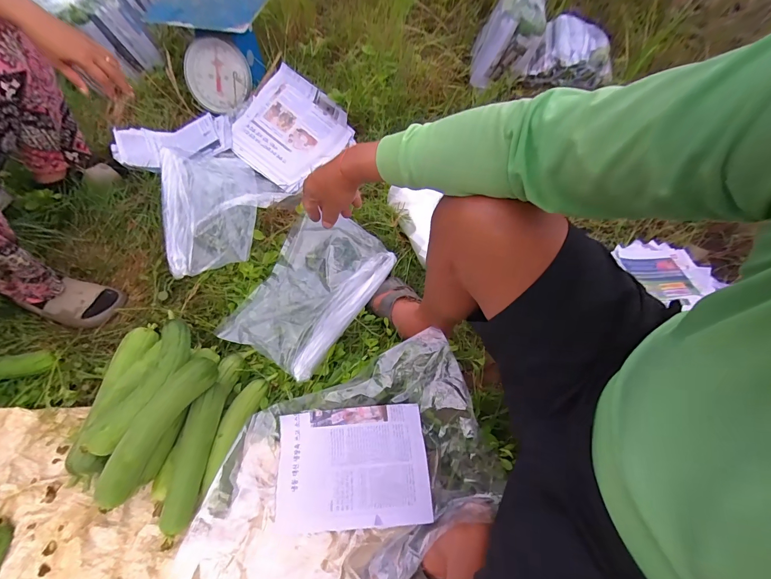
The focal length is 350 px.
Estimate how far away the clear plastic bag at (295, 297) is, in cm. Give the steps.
Edge pixels: (360, 226), (263, 355)
Physical span ~ 36.1 cm
Span in the image = sqrt((360 - 263)**2 + (355 - 226)**2) = 161 px
Depth = focal length * physical span / span in the image = 350 * 36.1 / 161 = 78.5 cm
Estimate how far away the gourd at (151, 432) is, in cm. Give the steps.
Edge pixels: (205, 357), (96, 505)
Physical span ~ 30.4 cm
Span in the image = sqrt((205 - 96)**2 + (505 - 357)**2) = 184 px
Depth = focal length * physical span / span in the image = 350 * 30.4 / 184 = 57.8 cm
